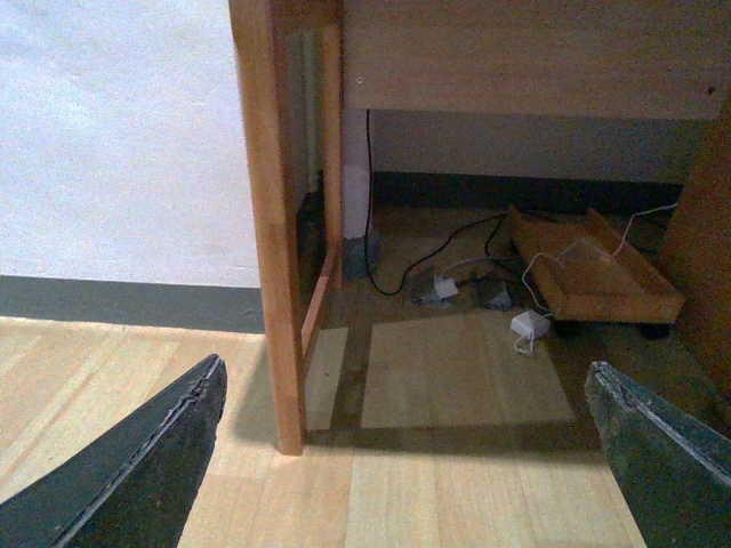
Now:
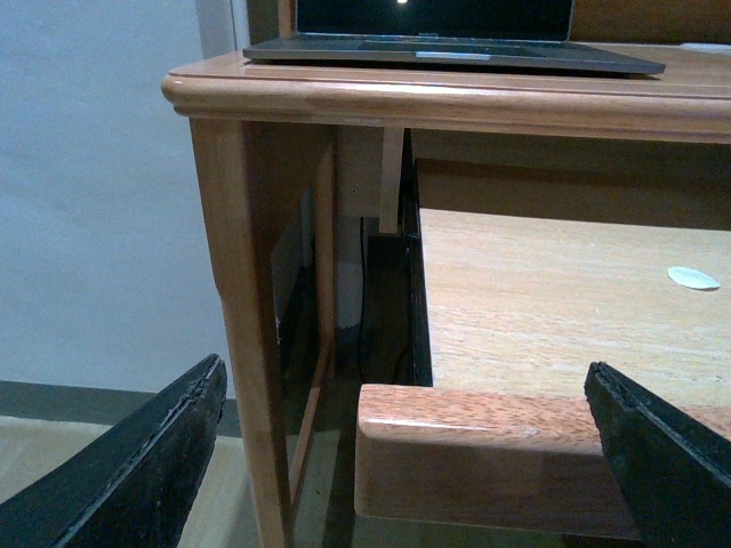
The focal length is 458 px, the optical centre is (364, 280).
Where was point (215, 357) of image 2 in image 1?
on the gripper
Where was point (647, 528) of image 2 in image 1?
on the gripper
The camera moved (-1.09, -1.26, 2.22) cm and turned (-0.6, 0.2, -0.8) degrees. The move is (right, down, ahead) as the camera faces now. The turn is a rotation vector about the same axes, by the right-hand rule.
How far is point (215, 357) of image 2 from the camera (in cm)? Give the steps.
Match in image 1: it moves with the camera, so can't triangulate
Depth ≈ 9.8 cm
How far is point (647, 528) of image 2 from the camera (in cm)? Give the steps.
Match in image 1: it moves with the camera, so can't triangulate
Depth ≈ 8.4 cm
